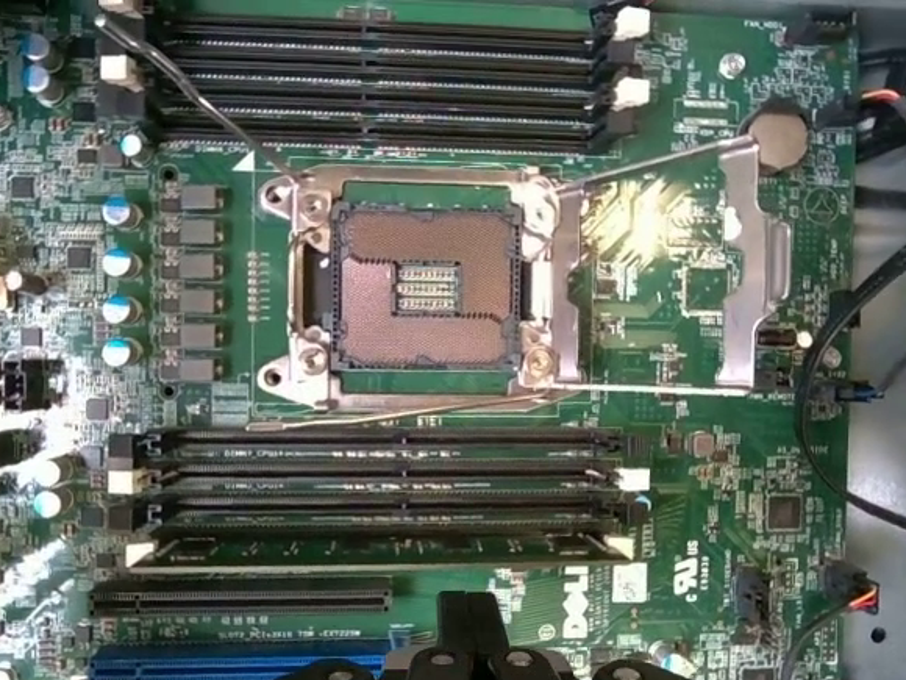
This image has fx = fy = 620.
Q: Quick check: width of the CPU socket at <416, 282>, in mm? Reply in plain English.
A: The width across the CPU socket at <416, 282> works out to 58 millimetres.
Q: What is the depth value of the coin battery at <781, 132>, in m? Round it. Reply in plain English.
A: The coin battery at <781, 132> lies at roughly 0.20 metres from the camera.
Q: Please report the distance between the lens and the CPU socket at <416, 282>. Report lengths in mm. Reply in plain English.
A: Measured from the camera, the CPU socket at <416, 282> is 193 millimetres away.
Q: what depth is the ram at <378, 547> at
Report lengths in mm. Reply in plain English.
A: The camera sees the ram at <378, 547> at a depth of 182 millimetres.
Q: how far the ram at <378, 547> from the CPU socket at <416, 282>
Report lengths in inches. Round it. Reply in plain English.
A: The Euclidean distance from the ram at <378, 547> to the CPU socket at <416, 282> measures 3 inches.
